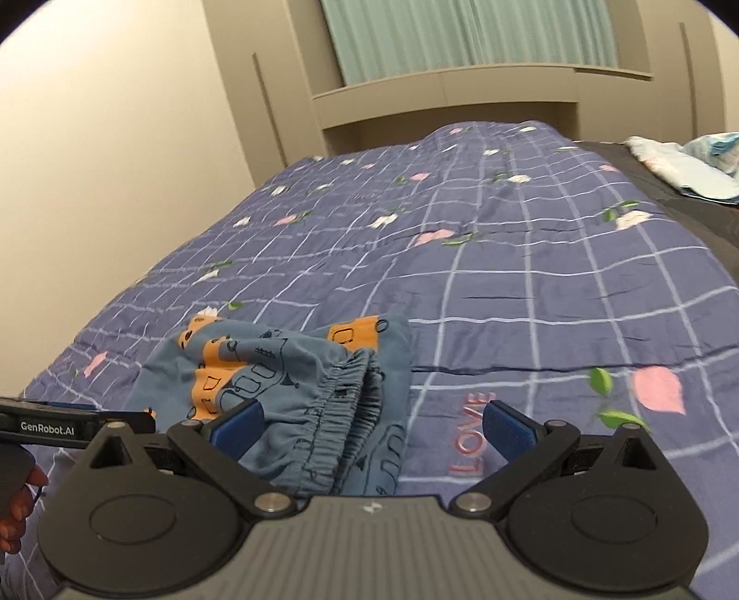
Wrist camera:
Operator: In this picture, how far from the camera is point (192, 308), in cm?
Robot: Approximately 40.5 cm.
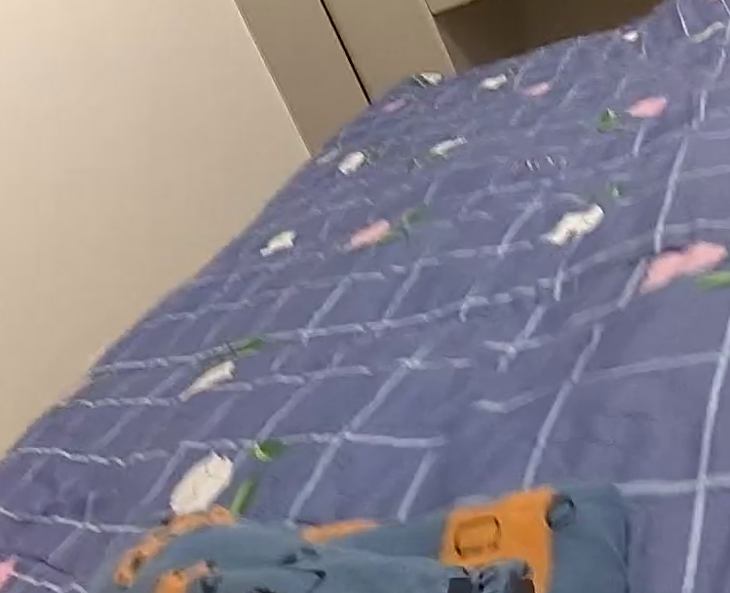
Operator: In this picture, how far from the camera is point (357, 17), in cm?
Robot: Approximately 188.9 cm.
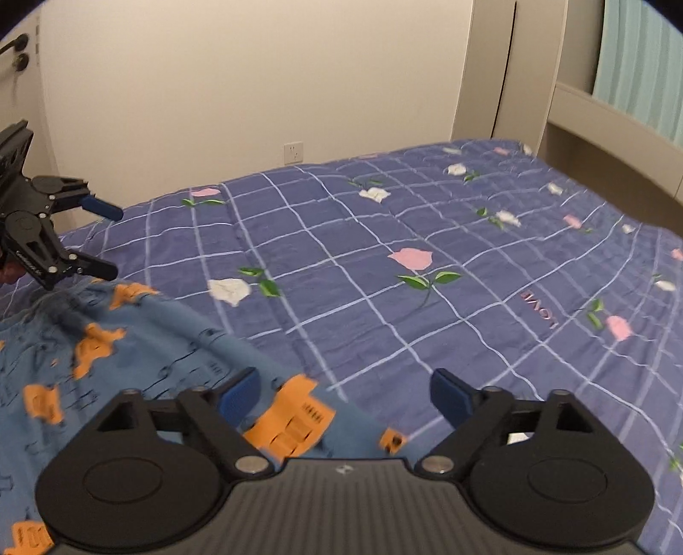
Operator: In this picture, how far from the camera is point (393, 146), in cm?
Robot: Approximately 146.8 cm.
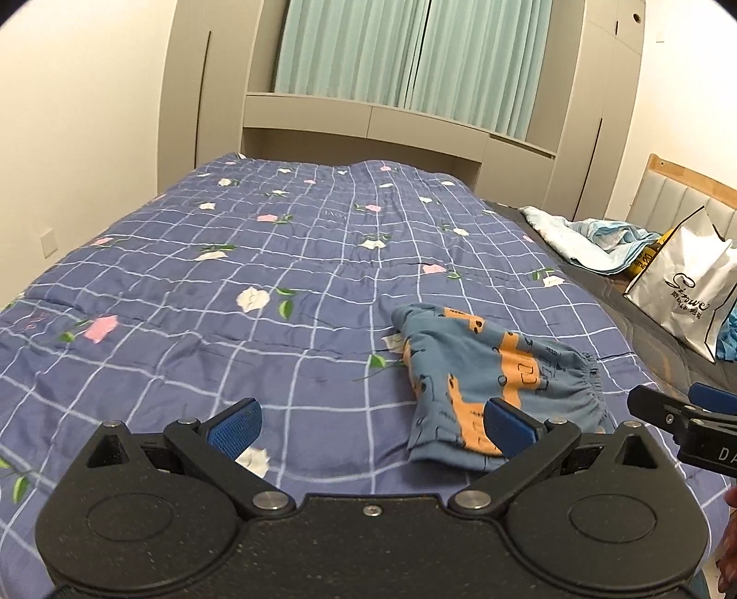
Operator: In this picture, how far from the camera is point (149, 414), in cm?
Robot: Approximately 23.3 cm.
